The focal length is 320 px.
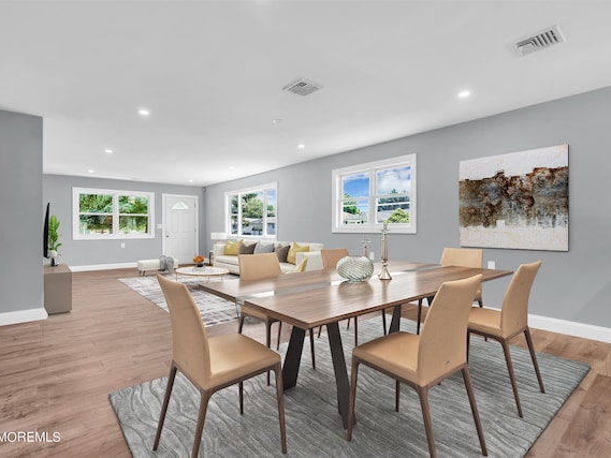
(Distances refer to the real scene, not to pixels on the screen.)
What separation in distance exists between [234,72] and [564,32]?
2.41m

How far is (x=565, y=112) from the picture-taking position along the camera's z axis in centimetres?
335

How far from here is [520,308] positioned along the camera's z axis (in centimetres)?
212

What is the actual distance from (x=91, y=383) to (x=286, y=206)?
16.4 feet

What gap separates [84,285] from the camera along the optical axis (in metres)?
5.98

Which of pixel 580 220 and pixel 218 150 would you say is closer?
pixel 580 220

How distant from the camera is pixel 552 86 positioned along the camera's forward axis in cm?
308

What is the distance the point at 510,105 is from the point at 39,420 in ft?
15.7

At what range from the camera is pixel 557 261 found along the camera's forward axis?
11.2 feet

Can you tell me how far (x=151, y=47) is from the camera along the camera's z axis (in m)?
2.32

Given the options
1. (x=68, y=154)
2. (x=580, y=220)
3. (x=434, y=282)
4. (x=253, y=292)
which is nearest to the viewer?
(x=253, y=292)

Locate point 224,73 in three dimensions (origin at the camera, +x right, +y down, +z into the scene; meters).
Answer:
(-0.69, -1.34, 2.74)

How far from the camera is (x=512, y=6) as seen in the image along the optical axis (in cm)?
197

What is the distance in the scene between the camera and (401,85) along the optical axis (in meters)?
3.00

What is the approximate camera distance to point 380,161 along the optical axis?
16.4 feet

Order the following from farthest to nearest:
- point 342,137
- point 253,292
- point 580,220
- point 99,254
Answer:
point 99,254 → point 342,137 → point 580,220 → point 253,292

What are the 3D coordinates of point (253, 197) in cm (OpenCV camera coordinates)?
(-130, -79, 804)

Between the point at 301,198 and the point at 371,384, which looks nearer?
the point at 371,384

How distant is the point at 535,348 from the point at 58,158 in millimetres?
7730

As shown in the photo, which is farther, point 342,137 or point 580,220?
point 342,137

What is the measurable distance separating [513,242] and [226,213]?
278 inches

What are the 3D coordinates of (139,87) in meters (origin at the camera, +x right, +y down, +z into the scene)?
(-1.57, -1.34, 2.98)

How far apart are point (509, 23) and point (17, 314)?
539 centimetres
